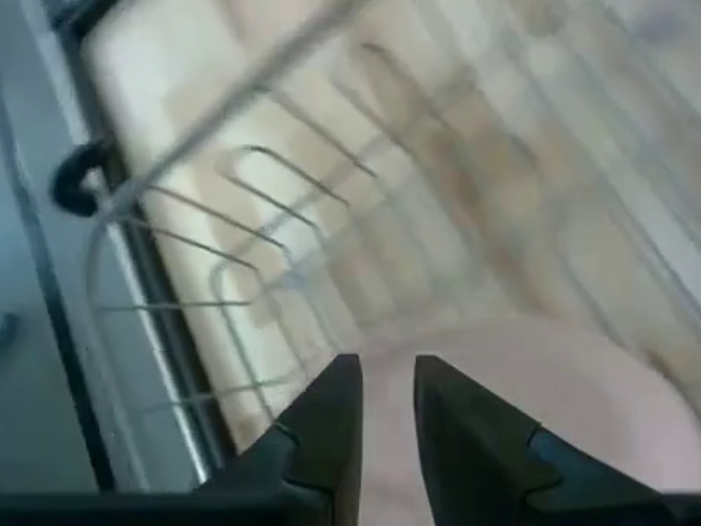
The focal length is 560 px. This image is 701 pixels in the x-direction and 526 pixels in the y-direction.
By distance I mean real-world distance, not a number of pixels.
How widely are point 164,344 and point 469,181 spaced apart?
261 mm

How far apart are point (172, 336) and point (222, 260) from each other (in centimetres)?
7.1

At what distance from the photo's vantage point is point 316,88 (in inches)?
16.09

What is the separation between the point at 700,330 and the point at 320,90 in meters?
0.285

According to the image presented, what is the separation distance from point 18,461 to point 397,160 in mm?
1878

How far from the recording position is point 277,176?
0.417 m

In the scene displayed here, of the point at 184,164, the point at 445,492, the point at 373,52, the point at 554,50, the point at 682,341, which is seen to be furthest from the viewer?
the point at 184,164

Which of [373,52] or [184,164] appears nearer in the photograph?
[373,52]

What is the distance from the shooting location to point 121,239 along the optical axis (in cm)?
46.2

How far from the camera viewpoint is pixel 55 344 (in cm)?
170.4

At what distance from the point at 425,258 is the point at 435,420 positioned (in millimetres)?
275

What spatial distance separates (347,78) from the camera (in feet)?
1.309

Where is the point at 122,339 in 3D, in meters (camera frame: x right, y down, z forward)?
(-0.189, 0.063, 0.454)

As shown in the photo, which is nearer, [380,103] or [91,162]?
[380,103]

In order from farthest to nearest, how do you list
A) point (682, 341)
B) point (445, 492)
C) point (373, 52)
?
point (373, 52), point (682, 341), point (445, 492)

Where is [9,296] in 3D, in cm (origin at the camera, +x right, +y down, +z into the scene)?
(-113.6, 11.2, 181.3)

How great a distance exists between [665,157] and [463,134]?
0.115 m

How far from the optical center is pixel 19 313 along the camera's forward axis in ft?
5.858

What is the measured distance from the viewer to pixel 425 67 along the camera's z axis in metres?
0.374

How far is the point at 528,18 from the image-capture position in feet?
1.143

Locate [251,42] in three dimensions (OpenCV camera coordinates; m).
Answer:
(-0.078, -0.173, 0.438)

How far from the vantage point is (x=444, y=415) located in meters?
0.083

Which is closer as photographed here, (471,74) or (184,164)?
(471,74)
